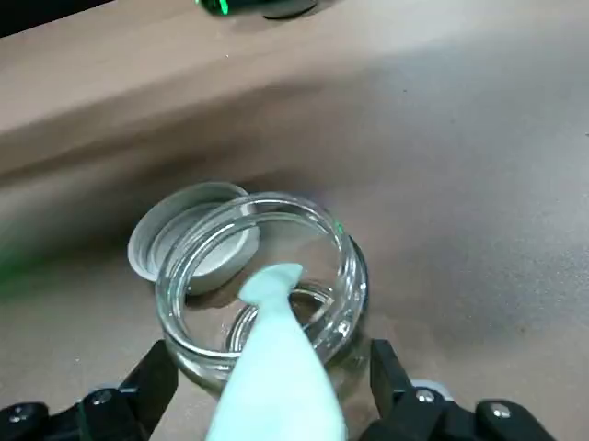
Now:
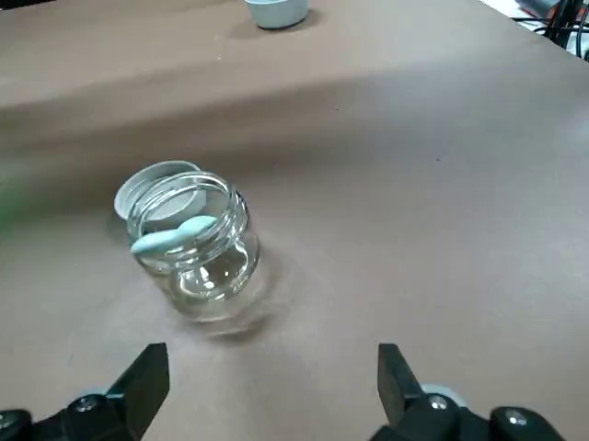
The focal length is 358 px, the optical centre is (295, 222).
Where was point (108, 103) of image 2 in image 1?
[99, 124]
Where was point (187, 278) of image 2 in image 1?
hidden
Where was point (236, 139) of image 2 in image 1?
[277, 146]
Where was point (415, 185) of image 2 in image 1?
[568, 179]
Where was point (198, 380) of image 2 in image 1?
out of view
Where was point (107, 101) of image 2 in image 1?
[97, 122]
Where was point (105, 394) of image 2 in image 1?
on the gripper
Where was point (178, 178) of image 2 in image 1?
[218, 210]
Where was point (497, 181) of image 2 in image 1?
out of view
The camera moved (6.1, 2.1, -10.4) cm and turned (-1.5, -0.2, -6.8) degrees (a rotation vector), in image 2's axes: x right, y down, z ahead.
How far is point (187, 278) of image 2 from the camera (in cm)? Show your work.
Match in image 1: hidden, so can't triangulate
Depth by eye ~ 26.0 cm
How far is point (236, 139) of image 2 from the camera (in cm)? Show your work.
Match in image 1: (277, 146)
Lens distortion: small
With the camera's turn undone = (277, 146) rotated by (1.5, 0.2, 6.8) degrees = (288, 135)
Disparity in x = 288 - 236 = 52 px
Pixels from centre = 288 - 295 = -7 px
Depth = (focal length * move right - pixels from centre * move ahead) / disparity = (358 * 6.1 - (-7) * (-10.4)) / 52 = (2183.8 - 72.8) / 52 = 2111 / 52 = 40.6 cm
